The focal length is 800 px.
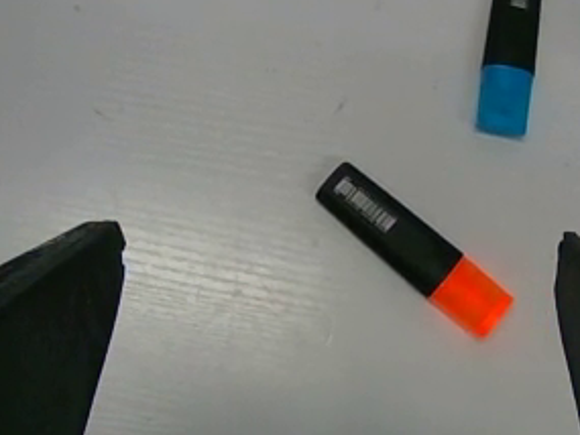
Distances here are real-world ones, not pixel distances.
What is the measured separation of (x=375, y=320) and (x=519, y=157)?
11.1cm

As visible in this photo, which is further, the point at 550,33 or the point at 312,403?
the point at 550,33

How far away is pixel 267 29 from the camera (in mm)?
403

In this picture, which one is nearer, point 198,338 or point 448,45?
point 198,338

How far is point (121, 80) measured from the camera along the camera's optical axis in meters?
0.396

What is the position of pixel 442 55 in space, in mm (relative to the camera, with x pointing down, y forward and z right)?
(-84, 405, 79)

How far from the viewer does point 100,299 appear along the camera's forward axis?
5.68 inches

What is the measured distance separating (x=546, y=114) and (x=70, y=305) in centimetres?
32.5

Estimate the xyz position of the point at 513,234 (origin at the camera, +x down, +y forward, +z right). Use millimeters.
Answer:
(9, 390, 111)

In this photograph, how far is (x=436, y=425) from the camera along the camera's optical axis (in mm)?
374

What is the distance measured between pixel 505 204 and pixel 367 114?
83 mm

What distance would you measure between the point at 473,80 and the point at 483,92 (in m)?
0.013

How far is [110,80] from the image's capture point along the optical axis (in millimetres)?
396

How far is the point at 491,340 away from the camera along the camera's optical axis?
0.381 metres

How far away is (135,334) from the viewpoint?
0.376m

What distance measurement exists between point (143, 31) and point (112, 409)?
0.180 m

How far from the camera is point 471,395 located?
14.83 inches

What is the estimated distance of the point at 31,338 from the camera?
0.116 m

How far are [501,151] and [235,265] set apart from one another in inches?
5.68

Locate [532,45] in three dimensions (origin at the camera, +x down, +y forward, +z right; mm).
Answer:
(-88, 394, 124)

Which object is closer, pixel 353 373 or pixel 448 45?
pixel 353 373
